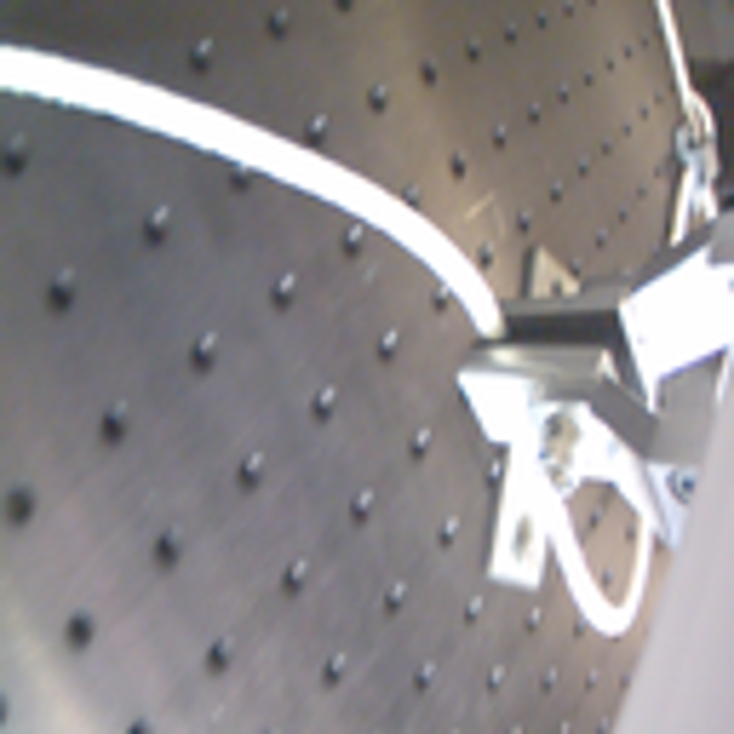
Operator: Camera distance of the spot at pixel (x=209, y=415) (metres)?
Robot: Depth: 0.141 metres.
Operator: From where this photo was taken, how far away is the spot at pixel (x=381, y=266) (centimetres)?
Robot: It's roughly 17.3 centimetres from the lens.
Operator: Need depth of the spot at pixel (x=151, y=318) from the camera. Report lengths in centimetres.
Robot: About 13.2 centimetres.
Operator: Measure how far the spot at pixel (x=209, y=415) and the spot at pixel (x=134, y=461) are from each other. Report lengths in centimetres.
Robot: I get 2.0 centimetres.
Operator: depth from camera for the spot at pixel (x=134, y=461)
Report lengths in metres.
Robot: 0.129 metres or so.
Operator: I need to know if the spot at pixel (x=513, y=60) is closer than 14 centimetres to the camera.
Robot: nope
